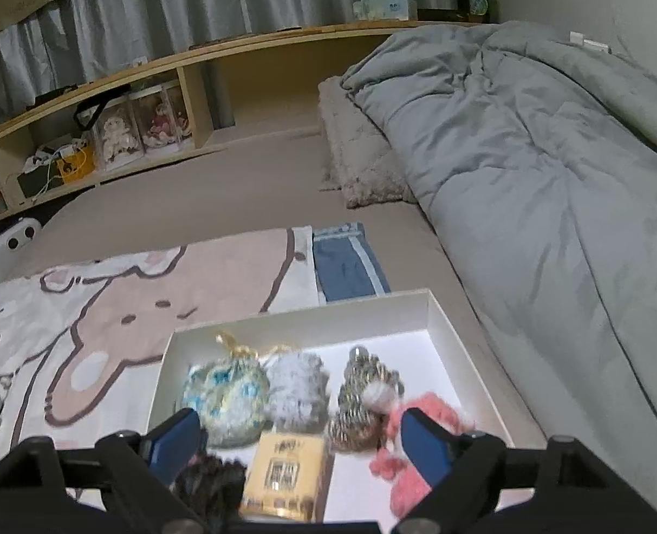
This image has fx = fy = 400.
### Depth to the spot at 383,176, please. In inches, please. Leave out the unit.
28.8

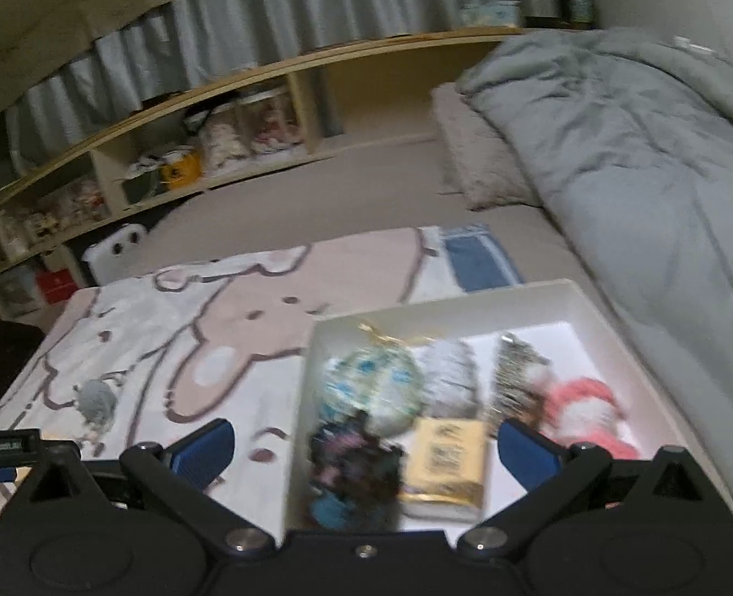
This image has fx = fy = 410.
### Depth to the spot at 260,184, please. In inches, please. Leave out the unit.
40.9

